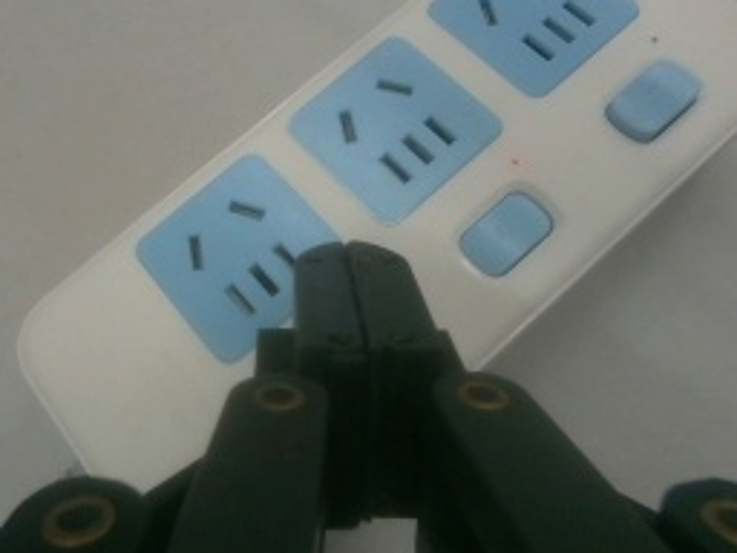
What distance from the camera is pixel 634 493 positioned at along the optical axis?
0.143m

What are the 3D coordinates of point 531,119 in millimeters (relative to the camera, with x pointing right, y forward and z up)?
(33, 134, 33)

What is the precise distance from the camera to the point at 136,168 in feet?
0.542

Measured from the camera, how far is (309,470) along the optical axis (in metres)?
0.061

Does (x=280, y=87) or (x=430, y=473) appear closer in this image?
(x=430, y=473)

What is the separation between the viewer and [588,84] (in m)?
0.136

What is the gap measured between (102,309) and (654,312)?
124 millimetres

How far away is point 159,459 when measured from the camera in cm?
11.5

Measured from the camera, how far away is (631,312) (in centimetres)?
15.4

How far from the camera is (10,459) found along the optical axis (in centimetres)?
14.4

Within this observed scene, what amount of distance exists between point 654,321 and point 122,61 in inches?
6.21

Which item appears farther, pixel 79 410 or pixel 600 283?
pixel 600 283

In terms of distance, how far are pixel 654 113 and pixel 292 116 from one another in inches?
2.92

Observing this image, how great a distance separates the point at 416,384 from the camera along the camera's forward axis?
0.081m

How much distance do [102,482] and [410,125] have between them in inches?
3.85

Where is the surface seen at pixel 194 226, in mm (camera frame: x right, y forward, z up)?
(-37, 128, 11)

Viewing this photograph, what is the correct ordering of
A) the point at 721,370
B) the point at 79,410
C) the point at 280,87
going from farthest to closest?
the point at 280,87, the point at 721,370, the point at 79,410
